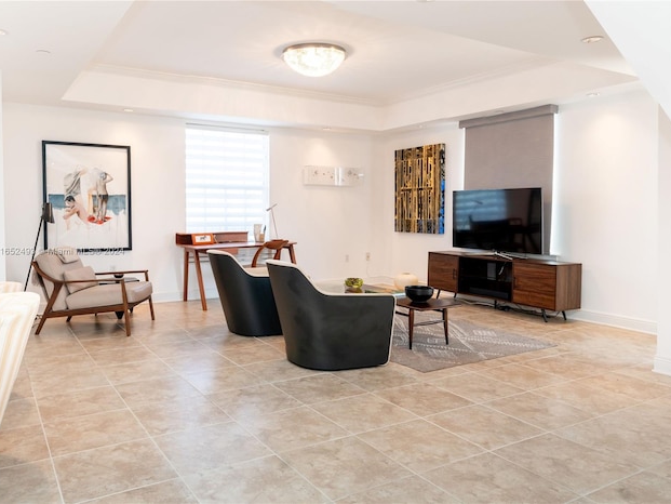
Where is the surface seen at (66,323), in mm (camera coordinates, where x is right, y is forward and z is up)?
(-2793, 5896, -746)

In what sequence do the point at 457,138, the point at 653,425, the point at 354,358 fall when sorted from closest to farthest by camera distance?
the point at 653,425 < the point at 354,358 < the point at 457,138

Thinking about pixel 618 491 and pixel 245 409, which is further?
pixel 245 409

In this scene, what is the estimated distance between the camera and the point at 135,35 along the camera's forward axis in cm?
517

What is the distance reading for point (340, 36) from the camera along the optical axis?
17.1ft

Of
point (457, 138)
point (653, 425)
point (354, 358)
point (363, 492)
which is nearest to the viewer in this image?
point (363, 492)

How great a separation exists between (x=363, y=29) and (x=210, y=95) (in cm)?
269

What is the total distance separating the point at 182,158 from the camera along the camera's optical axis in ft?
24.4

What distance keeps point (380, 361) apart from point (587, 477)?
1922 millimetres

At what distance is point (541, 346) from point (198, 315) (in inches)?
144

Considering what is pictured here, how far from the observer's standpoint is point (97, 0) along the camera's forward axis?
3.19 m

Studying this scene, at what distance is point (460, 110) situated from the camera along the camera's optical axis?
7.05 meters

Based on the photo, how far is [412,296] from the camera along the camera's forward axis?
16.3 ft

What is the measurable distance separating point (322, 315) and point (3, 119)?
4.65 m

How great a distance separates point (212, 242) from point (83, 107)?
2.19m

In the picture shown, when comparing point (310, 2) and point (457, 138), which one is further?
point (457, 138)

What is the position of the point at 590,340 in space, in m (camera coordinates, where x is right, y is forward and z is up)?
(2.38, 5.33, -0.82)

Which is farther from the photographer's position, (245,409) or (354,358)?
(354,358)

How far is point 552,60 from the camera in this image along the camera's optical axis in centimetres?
591

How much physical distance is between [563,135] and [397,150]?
2.88 m

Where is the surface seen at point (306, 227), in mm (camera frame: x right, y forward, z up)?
(-439, 8560, 365)

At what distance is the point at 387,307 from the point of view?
13.8 ft

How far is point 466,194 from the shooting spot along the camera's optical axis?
718 cm
